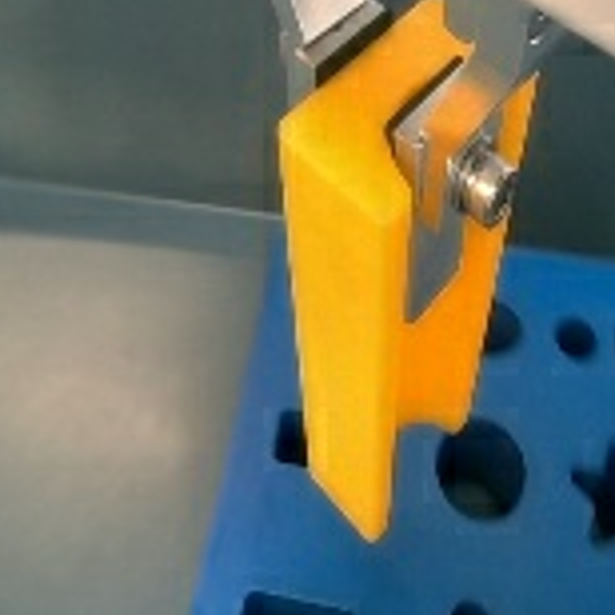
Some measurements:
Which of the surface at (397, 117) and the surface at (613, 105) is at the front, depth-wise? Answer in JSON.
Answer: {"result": "surface at (397, 117)"}
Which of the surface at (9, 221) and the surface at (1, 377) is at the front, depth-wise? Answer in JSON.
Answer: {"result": "surface at (1, 377)"}
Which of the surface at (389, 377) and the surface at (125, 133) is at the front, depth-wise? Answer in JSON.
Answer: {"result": "surface at (389, 377)"}
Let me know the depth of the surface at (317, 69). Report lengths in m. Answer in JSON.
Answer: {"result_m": 0.124}
